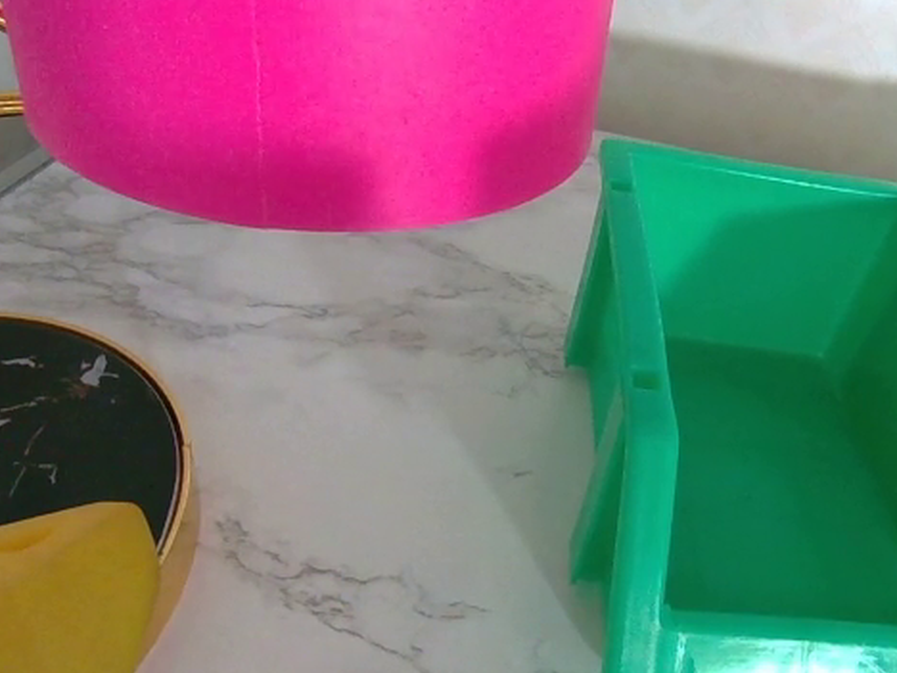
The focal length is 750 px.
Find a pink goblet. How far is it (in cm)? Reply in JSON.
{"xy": [305, 29], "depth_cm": 7.6}
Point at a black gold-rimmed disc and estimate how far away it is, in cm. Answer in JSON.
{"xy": [27, 432], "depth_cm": 20.4}
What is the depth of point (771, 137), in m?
0.472
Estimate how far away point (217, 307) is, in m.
0.286
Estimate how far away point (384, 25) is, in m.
0.078
